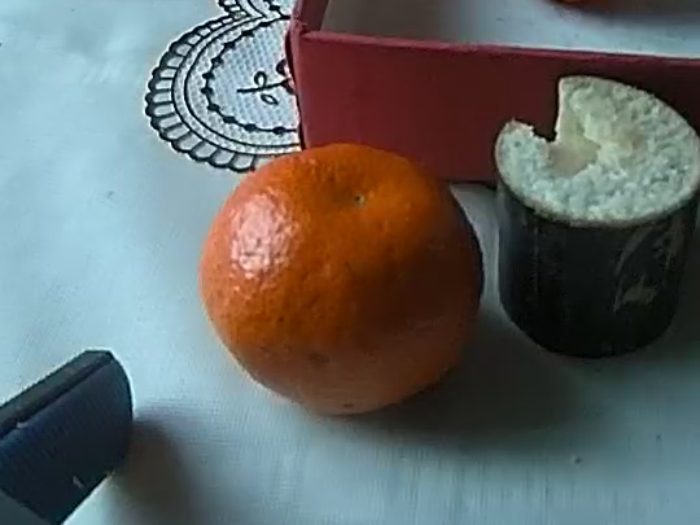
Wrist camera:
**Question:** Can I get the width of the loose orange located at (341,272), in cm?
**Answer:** 4.1 cm

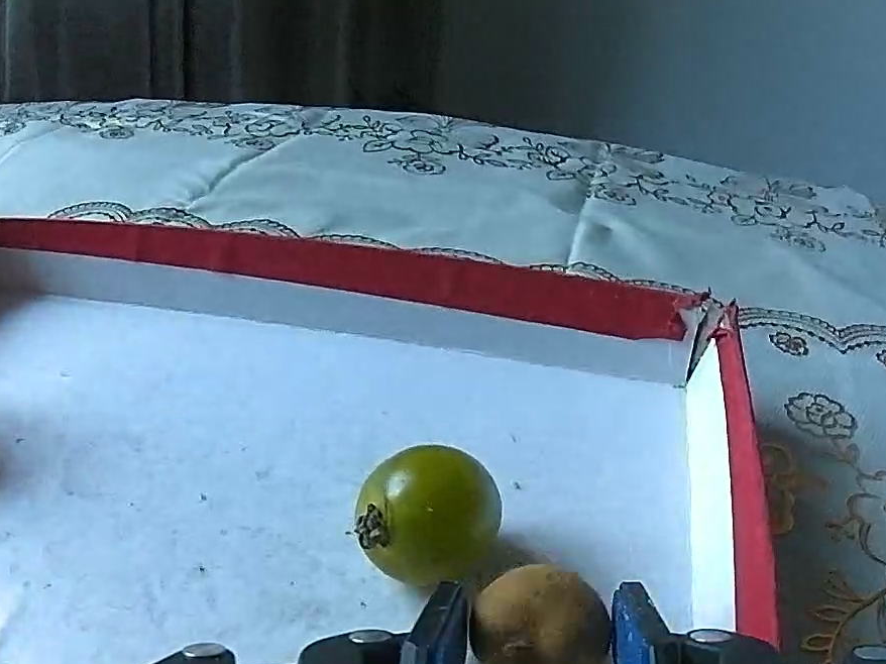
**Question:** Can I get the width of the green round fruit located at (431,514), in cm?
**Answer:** 3.5 cm

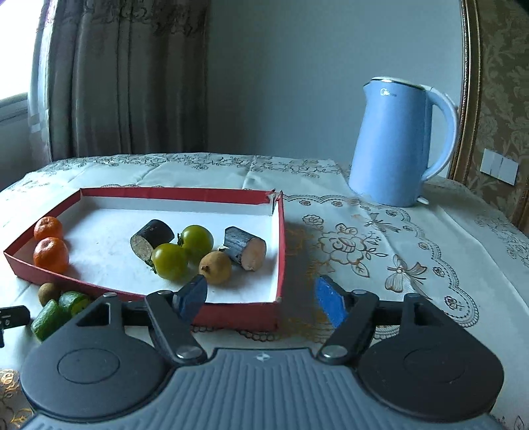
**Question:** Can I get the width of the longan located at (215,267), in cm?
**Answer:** 2.8 cm

